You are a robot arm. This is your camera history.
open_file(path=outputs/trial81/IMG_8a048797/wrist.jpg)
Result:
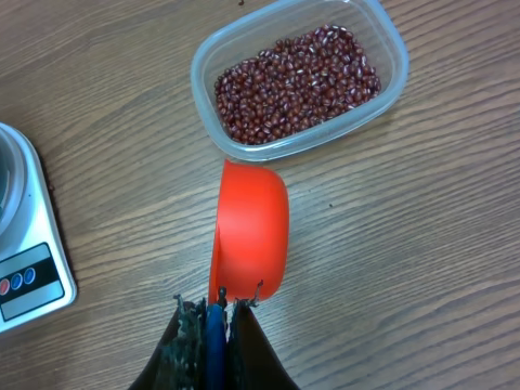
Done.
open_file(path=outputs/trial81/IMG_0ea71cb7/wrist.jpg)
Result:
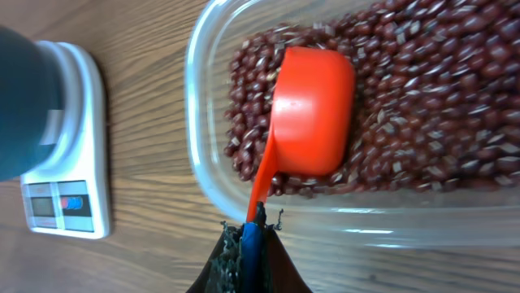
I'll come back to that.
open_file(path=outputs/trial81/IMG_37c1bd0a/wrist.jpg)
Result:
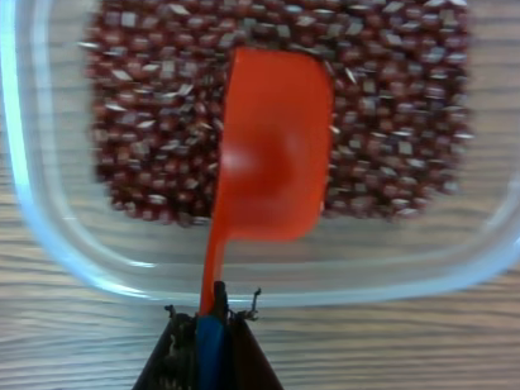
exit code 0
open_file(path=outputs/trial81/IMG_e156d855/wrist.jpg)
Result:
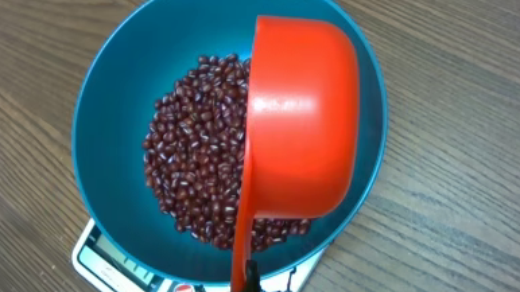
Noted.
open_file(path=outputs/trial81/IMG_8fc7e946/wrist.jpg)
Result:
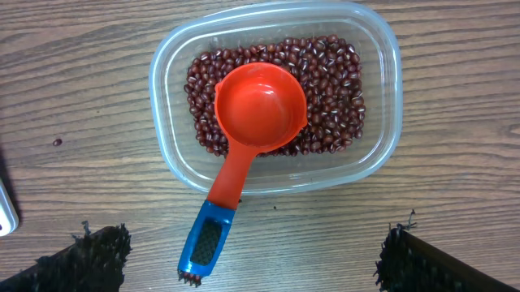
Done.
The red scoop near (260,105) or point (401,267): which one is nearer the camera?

point (401,267)

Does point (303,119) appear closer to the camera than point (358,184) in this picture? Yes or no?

yes

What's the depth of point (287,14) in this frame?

15.9 centimetres

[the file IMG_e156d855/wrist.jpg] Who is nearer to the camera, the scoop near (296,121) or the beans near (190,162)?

the scoop

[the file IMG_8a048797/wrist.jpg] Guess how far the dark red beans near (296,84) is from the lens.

30.1 centimetres

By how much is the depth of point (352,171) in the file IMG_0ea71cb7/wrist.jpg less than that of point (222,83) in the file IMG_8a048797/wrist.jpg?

18.5 centimetres

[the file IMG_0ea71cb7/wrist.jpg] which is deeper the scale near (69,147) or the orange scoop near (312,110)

the scale

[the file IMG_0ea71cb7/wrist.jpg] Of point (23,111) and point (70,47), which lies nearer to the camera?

point (23,111)

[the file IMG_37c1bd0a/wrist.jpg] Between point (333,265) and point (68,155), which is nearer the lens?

point (68,155)

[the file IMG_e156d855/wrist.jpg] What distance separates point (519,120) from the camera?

29.2 centimetres

